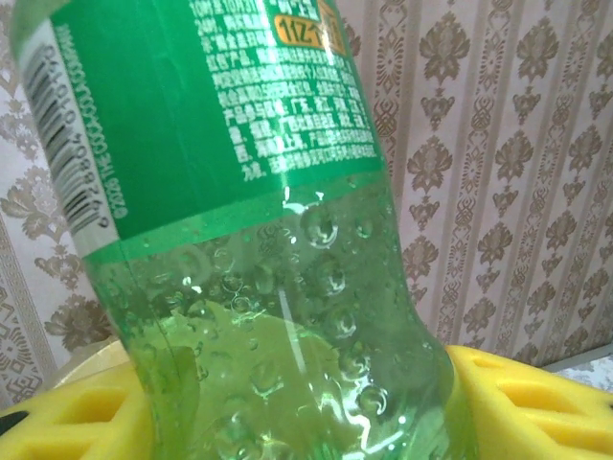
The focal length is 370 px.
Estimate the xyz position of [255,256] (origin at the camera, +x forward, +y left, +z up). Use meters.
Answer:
(0.061, 0.009, -0.004)

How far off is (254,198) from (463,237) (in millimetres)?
538

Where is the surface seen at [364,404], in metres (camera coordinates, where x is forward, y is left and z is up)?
(0.062, -0.009, -0.029)

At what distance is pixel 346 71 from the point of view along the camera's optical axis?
75 mm

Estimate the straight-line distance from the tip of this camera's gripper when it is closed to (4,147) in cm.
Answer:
36.0

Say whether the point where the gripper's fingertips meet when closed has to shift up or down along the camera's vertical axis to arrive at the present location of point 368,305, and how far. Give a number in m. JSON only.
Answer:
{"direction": "up", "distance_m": 0.021}

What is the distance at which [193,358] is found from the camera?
0.200 ft

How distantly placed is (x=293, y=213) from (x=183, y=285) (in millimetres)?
21

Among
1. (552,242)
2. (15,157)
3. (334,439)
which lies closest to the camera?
(334,439)

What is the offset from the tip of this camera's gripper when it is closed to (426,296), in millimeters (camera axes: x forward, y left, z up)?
(473, -176, -66)

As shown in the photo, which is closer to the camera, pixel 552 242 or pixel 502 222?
pixel 502 222

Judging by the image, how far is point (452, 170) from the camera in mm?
491

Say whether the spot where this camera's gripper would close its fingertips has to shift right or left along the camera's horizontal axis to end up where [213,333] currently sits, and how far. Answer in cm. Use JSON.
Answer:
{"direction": "left", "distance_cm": 1.8}

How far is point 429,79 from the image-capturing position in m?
0.428

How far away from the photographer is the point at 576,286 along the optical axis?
69.6 centimetres

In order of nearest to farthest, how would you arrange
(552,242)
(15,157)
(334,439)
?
(334,439), (15,157), (552,242)

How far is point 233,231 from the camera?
60mm

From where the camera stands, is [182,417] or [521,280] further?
[521,280]

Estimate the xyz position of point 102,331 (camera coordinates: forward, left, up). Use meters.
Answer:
(0.409, 0.230, -0.111)

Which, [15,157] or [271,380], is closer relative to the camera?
[271,380]

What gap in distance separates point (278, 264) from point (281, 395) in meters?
0.021

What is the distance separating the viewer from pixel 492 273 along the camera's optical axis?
1.964 feet

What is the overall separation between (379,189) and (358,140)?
11 mm

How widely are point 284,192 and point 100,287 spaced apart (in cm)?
3.8

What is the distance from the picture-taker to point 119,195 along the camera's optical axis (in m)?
0.060

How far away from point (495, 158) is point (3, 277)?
588mm

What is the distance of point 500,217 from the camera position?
55.5cm
